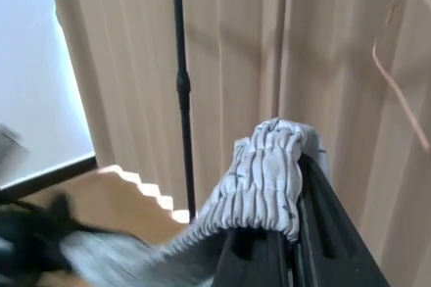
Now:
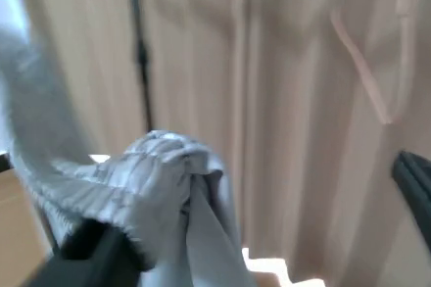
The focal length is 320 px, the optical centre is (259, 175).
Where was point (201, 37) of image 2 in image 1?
[233, 66]
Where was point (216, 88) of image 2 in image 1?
[247, 112]
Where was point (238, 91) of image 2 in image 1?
[267, 115]
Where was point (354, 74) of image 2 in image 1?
[380, 100]
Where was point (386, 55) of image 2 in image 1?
[411, 82]
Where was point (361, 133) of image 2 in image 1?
[387, 155]
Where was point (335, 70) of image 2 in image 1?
[362, 95]
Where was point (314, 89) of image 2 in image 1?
[341, 113]
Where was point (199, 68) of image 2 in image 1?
[230, 94]
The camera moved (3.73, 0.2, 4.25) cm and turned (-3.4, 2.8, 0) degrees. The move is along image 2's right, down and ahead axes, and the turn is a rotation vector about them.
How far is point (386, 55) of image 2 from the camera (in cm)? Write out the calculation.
In image 1: (411, 82)
Lens distortion: small
Corrected for the turn = (411, 82) rotated by (3.4, -2.8, 0) degrees = (395, 63)
Shift in x = 395 − 386 = 9 px, too small to triangulate
Depth by eye ≈ 64.2 cm
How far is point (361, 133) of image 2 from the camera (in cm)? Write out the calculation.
In image 1: (387, 155)
Lens distortion: small
Corrected for the turn = (387, 155) rotated by (3.4, -2.8, 0) degrees = (370, 136)
Shift in x = 370 − 361 = 9 px, too small to triangulate
Depth by eye ≈ 76.0 cm
